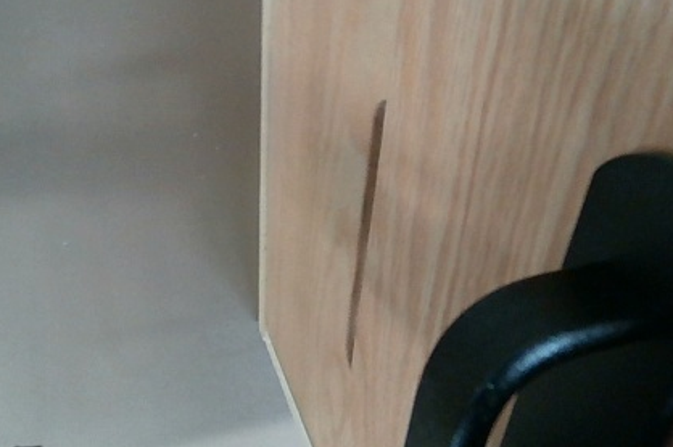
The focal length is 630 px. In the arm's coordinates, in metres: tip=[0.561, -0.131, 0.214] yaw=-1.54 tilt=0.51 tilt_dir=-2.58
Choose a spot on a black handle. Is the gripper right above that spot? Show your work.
Black handle: pixel (509, 375)
Where the gripper would land: (138, 109)
Offset right in the image ≈ 0.039 m
Offset up in the image ≈ 0.057 m (as if seen from straight overhead; perspective puts the point's pixel below the landing spot)
Image right, in the arm's axes = (cos(yaw), sin(yaw)) = (cos(-1.54), sin(-1.54)) = (0.031, -1.000)
Image up, in the arm's axes = (-sin(yaw), cos(yaw)) = (1.000, 0.031)
Move = offset right * image right + offset up * image up = 0.039 * (0.031, -1.000) + 0.057 * (1.000, 0.031) = (0.058, -0.037) m
New position = tip + move = (0.561, -0.131) + (0.058, -0.037) = (0.619, -0.168) m
Length of the move = sqrt(0.058^2 + (-0.037)^2) = 0.069 m
Lined up (within 0.02 m)? 0.069 >= 0.02, so no
